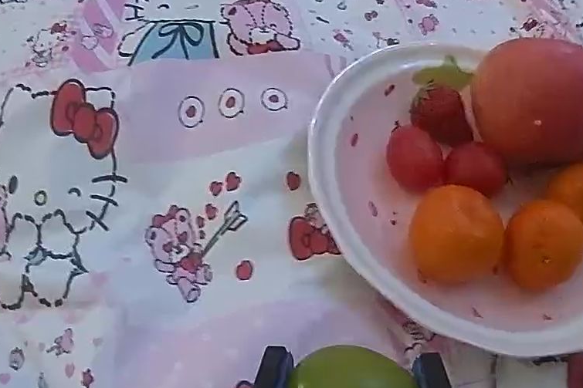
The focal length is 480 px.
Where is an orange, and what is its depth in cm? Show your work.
Position in the image: (456, 231)
Edges: (456, 185), (456, 283)
Apparent size = 283 - 185 = 98 px
Real size: about 4.4 cm
Depth = focal length * real size / apparent size = 480 * 4.4 / 98 = 21.6 cm
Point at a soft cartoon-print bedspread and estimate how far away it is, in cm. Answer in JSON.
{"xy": [79, 234], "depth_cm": 20.0}
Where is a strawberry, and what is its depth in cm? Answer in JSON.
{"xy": [439, 113], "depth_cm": 24.8}
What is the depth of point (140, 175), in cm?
22.2
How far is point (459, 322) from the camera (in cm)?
19.4
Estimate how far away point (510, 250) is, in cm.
21.6
